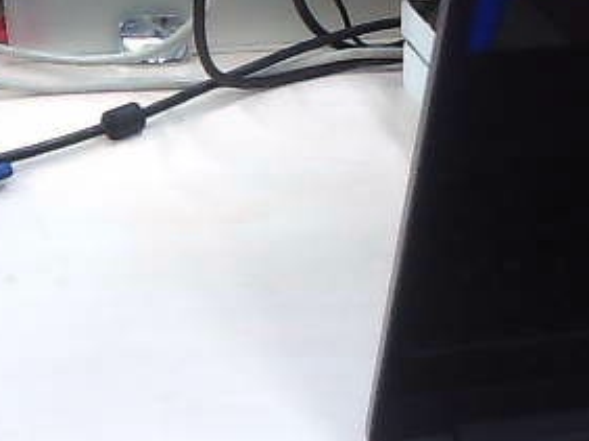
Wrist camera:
- What is the Euclidean distance between the point at (180, 111) and the bare white table seen at (84, 375)?
[A] 9 inches
[B] 6 inches
- A
- How far into the scene is the bare white table seen at (84, 375), counting from the camera?
[A] 13 inches
[B] 6 inches
[C] 20 inches
[D] 9 inches
- A
- What's the range from the camera to the point at (414, 32)?
[A] 21 inches
[B] 12 inches
[C] 65 inches
[D] 37 inches
- A
- Which is further into the scene, the point at (180, 111) or the point at (571, 314)?
[A] the point at (180, 111)
[B] the point at (571, 314)
- A
- Tell me how far into the scene the point at (272, 218) sits, measured from the camera.
[A] 6 inches
[B] 10 inches
[C] 17 inches
[D] 4 inches
- C
